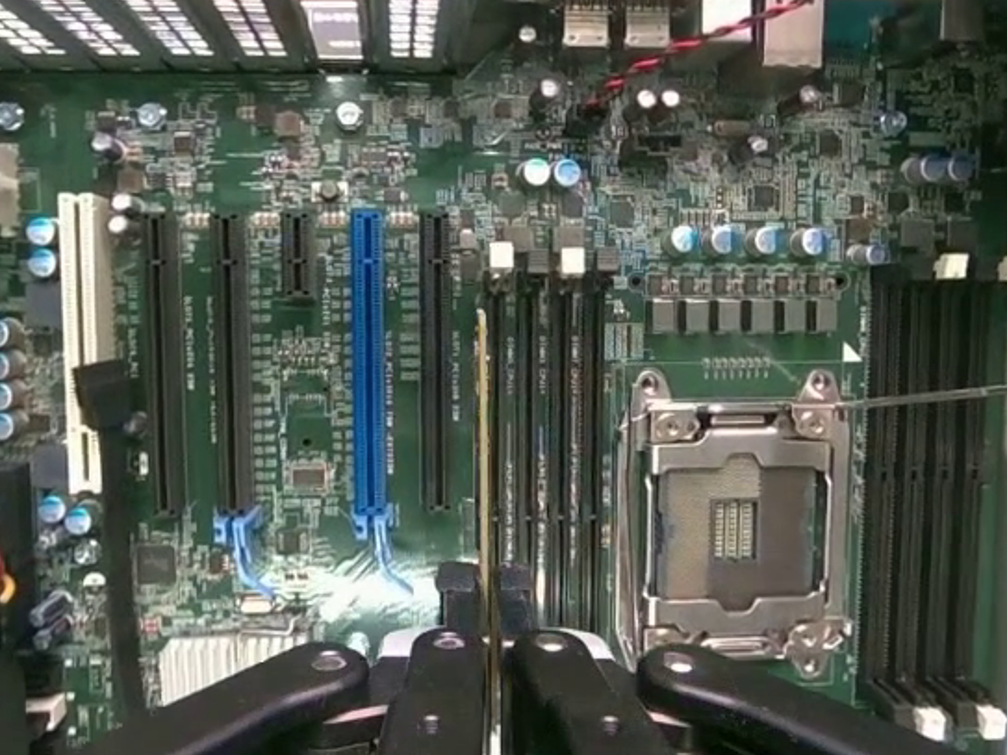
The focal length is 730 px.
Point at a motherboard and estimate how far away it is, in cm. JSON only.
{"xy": [312, 169], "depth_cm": 22.1}
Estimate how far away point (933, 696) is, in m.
0.23
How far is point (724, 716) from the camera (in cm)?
9.2
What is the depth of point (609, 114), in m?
0.22
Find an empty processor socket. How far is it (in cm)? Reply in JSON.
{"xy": [735, 520], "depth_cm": 23.3}
